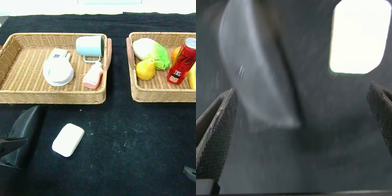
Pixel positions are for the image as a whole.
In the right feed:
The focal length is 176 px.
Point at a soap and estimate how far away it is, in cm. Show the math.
Position in the image: (360, 35)
Endpoints: (331, 34), (386, 38)
Apparent size = √((386 - 331)² + (38 - 34)²) = 55 px
Actual size ≈ 7.6 cm
Distance = focal length × actual size / apparent size = 176 × 7.6 / 55 = 24.3 cm
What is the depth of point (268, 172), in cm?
26.4
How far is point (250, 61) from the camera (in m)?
0.231
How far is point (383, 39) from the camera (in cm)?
23.0
